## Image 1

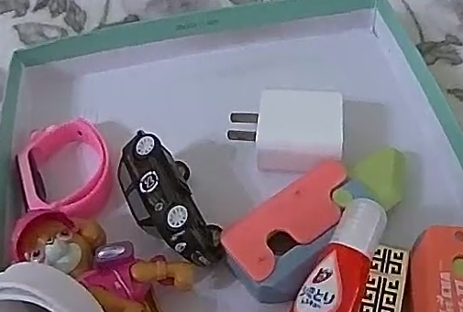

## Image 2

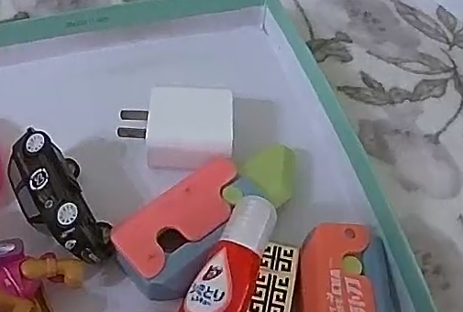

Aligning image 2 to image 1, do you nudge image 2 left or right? right
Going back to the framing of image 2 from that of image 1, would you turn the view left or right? right
